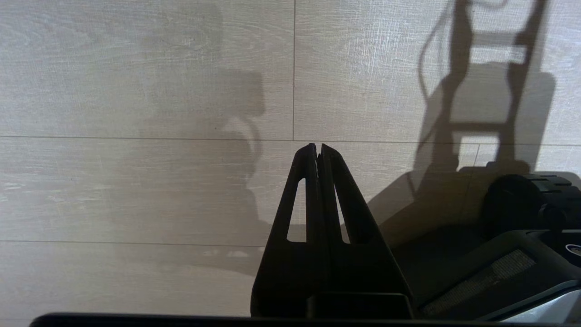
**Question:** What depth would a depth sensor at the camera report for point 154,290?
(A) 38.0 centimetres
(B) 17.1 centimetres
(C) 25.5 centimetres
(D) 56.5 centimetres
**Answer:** D

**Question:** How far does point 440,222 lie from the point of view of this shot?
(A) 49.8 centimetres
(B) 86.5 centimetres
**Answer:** A

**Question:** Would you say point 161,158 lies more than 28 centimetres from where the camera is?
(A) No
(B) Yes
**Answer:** B

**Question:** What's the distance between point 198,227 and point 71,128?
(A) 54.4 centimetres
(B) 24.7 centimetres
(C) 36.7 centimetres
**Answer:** B

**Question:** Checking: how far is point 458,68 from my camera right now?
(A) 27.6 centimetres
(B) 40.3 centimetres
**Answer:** B

